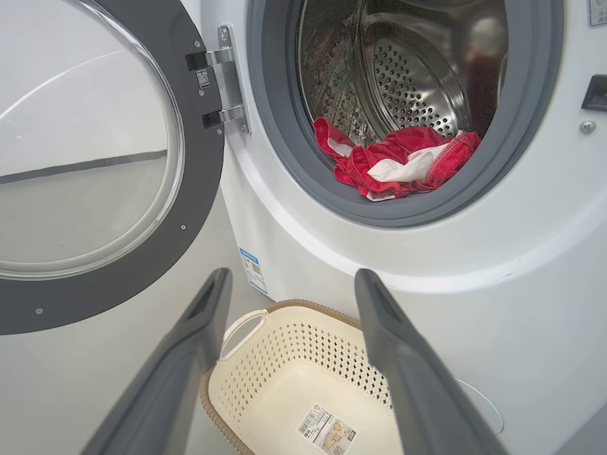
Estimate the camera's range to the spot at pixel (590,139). 8.0 inches.
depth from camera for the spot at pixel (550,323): 10.3 inches.
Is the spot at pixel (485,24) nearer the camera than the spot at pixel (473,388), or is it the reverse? The spot at pixel (473,388).
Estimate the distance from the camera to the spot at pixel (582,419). 11.1 inches.
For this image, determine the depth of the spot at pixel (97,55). 12.7 inches.
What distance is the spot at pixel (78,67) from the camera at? 12.4 inches.
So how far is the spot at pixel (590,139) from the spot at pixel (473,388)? 11.3 inches.
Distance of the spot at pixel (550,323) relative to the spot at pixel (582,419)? 4.3 inches.
